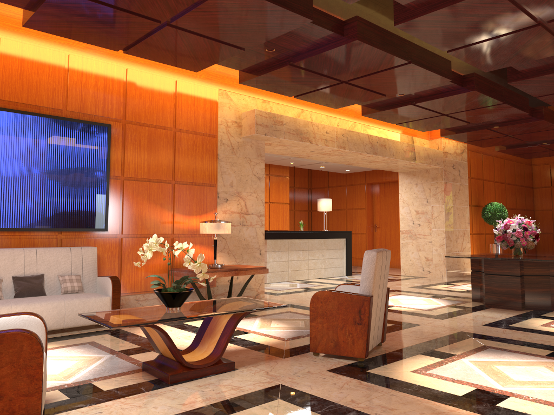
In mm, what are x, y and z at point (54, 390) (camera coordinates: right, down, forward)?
(-1581, 1440, 3412)

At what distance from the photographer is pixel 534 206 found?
16849 mm

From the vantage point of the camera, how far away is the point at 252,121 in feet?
26.2

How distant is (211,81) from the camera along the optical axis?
308 inches

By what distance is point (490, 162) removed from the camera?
14707mm

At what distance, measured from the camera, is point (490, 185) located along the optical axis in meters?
14.6

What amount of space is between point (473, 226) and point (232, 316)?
11.3m

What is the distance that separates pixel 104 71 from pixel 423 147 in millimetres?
7679

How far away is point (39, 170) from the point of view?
5.87m

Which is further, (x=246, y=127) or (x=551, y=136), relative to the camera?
(x=551, y=136)

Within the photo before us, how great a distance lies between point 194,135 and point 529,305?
18.2 ft

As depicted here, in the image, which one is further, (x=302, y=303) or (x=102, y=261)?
(x=302, y=303)

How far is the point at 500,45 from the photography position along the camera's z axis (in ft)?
18.3

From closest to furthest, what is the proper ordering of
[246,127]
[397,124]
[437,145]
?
[246,127] → [397,124] → [437,145]

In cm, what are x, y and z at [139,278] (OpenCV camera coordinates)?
(-193, 126, 671)

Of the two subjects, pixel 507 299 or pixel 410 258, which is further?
pixel 410 258

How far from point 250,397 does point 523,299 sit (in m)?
5.20

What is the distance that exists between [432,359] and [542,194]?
14774 millimetres

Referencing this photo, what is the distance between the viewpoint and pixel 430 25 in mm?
5027

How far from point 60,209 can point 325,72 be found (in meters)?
3.88

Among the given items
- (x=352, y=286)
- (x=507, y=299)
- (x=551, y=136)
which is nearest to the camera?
(x=352, y=286)

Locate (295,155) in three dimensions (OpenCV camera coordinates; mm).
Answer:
(382, -697, 10117)

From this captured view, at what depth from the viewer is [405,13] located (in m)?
4.95
